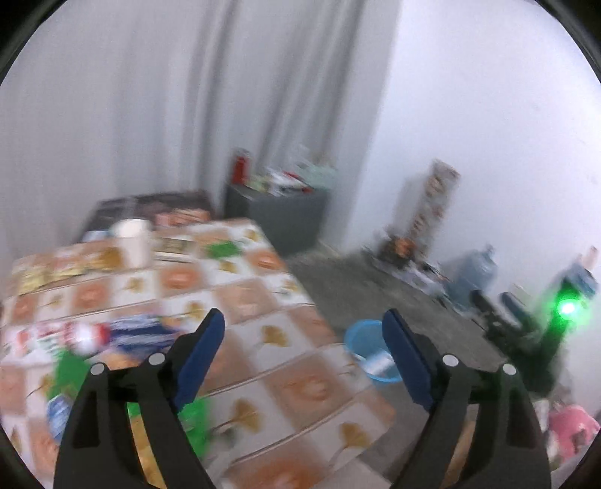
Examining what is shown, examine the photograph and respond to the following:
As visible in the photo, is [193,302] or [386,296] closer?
[193,302]

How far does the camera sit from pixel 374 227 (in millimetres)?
1669

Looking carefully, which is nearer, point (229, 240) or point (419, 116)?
point (229, 240)

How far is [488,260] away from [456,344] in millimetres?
570

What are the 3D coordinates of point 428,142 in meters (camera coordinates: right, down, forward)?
(0.946, -0.812, 1.364)

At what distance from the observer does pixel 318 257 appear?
1478 mm

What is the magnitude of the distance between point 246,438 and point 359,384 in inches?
7.09

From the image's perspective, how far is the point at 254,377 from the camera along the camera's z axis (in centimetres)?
28.2

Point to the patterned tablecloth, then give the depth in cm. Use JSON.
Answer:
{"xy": [263, 338], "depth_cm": 34.2}

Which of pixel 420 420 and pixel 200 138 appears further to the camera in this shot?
pixel 200 138

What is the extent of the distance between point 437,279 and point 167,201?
5.243ft

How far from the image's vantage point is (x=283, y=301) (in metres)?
0.423

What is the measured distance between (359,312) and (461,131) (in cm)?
139.8

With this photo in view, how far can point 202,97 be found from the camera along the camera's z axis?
0.790 metres

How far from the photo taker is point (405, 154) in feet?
4.640

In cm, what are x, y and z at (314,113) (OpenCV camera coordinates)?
(10.0, -89.9, 129.3)

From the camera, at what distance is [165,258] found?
1.457 feet

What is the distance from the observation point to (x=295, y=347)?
0.337 m
